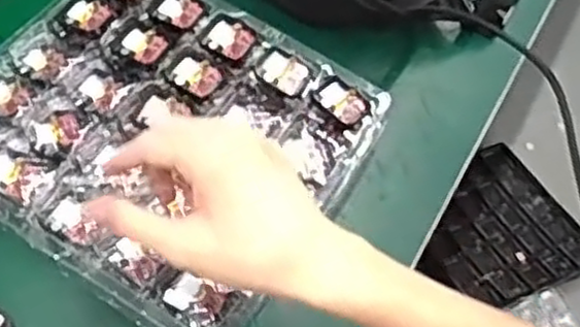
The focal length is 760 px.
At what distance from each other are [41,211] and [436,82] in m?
0.374

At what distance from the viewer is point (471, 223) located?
1440 mm

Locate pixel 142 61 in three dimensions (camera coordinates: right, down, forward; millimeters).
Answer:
(-119, -83, 616)

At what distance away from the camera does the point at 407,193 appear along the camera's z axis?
64.5 cm

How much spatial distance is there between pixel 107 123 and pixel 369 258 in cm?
24.6

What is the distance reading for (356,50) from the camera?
0.729 meters

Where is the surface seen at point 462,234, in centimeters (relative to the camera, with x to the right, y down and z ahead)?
(31.1, 13.0, 142.3)

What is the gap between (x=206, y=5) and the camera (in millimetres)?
658

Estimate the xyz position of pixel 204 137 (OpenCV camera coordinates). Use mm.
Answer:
(-49, -15, 436)

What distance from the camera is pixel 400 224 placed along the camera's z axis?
624 mm

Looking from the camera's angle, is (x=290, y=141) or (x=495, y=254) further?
(x=495, y=254)

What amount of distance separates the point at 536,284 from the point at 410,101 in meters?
0.792

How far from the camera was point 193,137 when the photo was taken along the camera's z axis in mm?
435

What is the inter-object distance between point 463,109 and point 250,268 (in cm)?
33.2

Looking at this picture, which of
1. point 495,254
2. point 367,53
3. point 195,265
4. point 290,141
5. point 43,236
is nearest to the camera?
point 195,265

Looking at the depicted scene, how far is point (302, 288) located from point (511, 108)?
4.008 feet

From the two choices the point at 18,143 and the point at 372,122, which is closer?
the point at 18,143

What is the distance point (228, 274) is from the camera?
0.422 meters

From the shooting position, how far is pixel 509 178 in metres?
1.547

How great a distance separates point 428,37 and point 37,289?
442 mm

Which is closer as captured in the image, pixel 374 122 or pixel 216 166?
pixel 216 166

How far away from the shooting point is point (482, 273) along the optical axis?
136.7 centimetres

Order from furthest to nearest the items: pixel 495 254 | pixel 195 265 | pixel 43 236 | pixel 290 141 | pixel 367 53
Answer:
pixel 495 254 > pixel 367 53 > pixel 290 141 > pixel 43 236 > pixel 195 265
